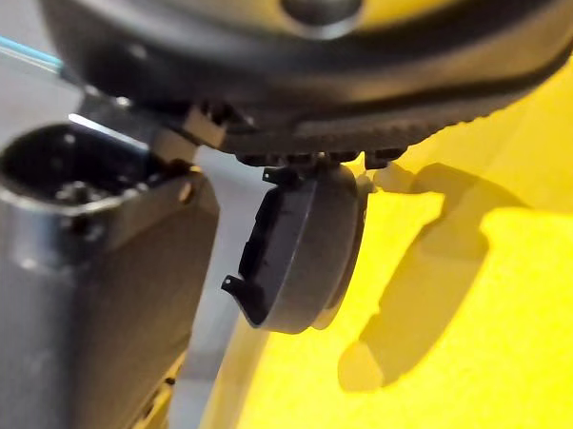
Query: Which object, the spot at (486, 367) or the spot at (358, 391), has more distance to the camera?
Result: The spot at (358, 391)
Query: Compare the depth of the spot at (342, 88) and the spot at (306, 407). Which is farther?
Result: The spot at (306, 407)
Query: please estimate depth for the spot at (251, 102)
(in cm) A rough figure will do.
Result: Roughly 5 centimeters
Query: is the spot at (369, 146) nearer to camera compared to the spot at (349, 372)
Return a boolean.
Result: True
